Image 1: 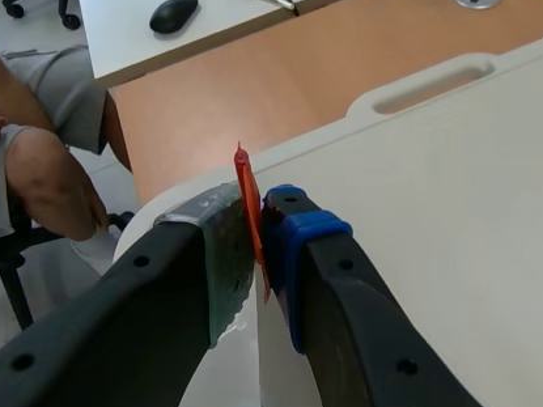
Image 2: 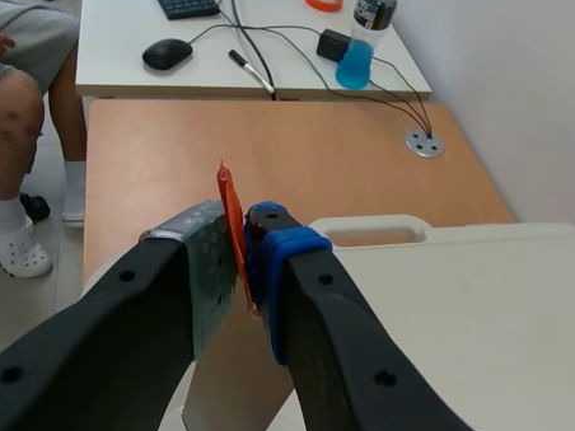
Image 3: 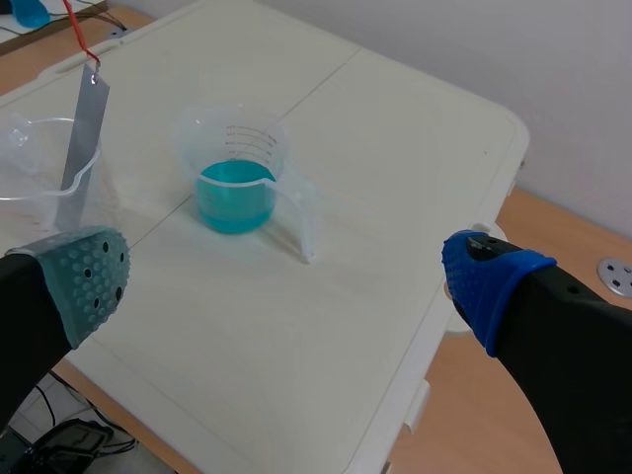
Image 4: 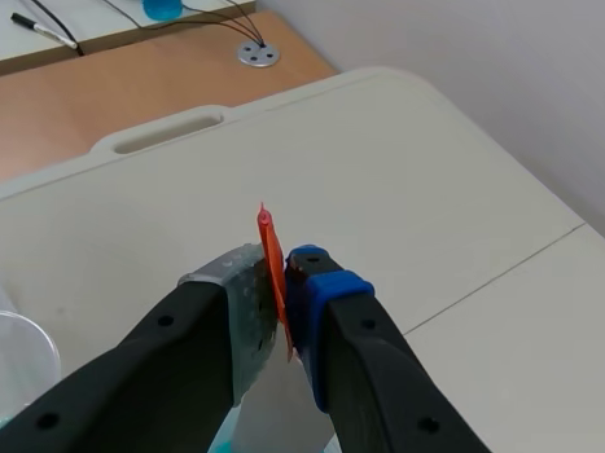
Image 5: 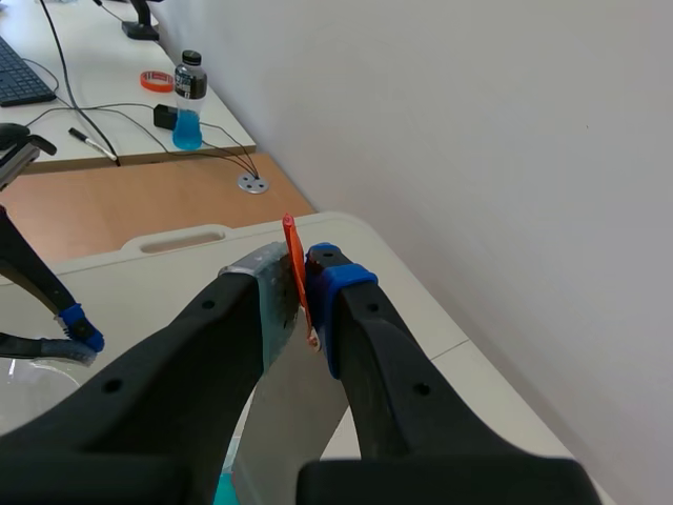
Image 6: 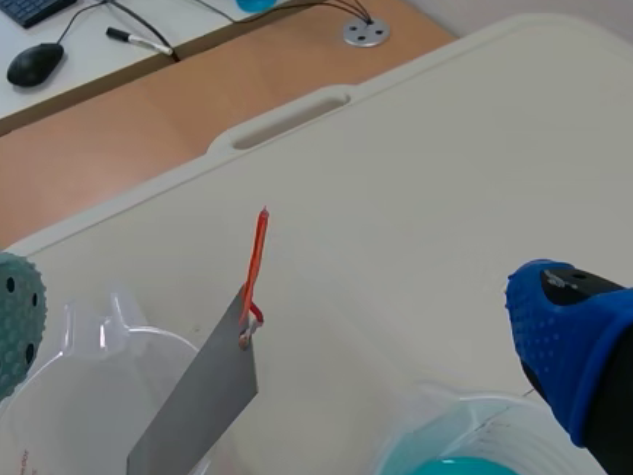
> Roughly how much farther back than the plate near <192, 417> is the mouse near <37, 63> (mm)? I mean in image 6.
approx. 649 millimeters
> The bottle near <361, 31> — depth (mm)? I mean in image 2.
approx. 889 millimeters
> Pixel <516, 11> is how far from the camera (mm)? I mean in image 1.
approx. 729 millimeters
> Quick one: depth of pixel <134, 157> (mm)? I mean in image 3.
approx. 405 millimeters
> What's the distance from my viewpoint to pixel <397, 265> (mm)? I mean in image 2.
approx. 459 millimeters
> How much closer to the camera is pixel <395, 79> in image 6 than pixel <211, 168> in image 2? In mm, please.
326 millimeters
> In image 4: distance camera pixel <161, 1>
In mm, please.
approx. 905 millimeters
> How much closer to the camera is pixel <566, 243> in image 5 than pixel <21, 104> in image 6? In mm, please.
291 millimeters
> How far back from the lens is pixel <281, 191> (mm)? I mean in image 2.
approx. 779 millimeters
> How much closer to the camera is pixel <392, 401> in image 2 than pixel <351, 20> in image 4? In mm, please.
749 millimeters
